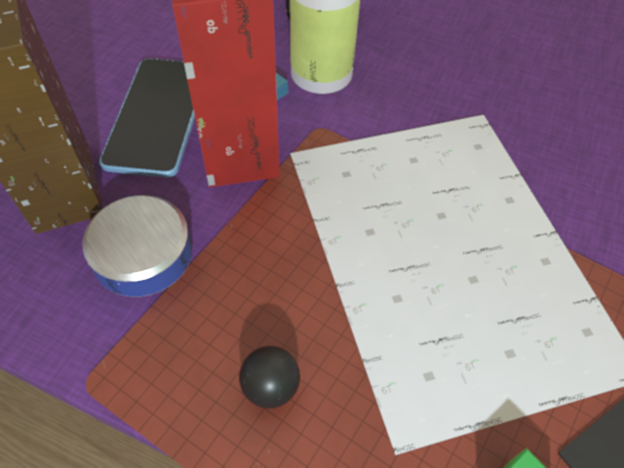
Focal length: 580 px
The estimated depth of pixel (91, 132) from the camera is 0.585 meters.
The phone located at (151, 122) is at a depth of 0.584 meters.
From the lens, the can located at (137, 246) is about 0.467 meters away.
